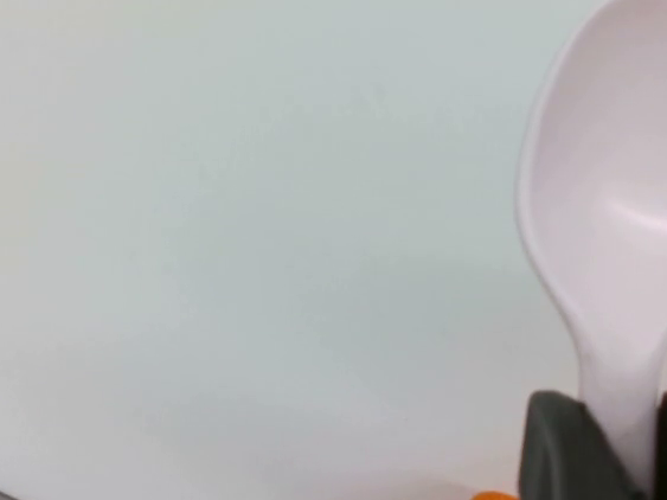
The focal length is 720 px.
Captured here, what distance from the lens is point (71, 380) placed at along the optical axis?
53.4 centimetres

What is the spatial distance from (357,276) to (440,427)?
109 mm

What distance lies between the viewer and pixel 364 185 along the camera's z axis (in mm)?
475

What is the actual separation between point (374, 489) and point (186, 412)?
0.143m

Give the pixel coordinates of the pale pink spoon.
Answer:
(622, 190)

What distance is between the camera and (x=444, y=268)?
0.458 metres

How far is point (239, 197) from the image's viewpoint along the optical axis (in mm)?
498

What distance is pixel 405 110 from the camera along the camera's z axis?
46.8 centimetres

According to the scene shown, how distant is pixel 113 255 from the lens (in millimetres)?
525

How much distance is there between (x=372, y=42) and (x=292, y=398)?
24.4cm

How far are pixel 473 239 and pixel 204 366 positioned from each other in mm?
205

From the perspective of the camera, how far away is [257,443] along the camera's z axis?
1.600 feet

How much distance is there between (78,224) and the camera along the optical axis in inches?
21.04

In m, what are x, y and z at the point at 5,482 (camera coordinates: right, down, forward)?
(-0.203, 0.144, 0.446)

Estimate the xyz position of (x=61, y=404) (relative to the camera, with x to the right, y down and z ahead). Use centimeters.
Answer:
(-19.5, 11.1, 51.6)
